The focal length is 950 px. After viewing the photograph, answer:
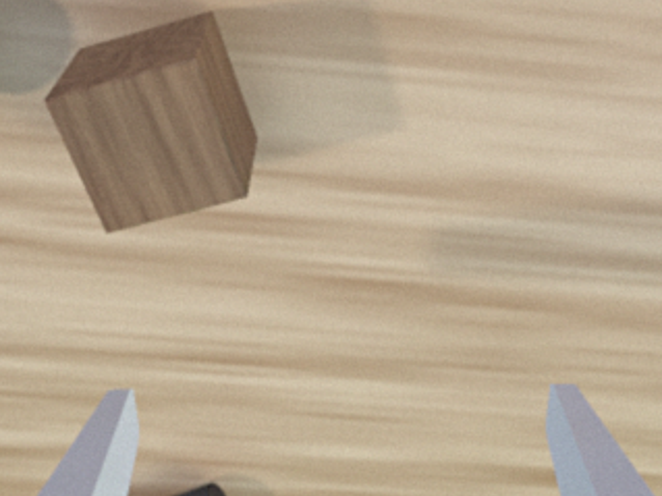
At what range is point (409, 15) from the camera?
0.16 m

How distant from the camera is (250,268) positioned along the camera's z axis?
18.5cm

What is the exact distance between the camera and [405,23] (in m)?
0.16

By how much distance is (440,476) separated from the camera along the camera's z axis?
0.21m

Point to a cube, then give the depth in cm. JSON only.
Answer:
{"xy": [156, 123], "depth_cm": 14.4}
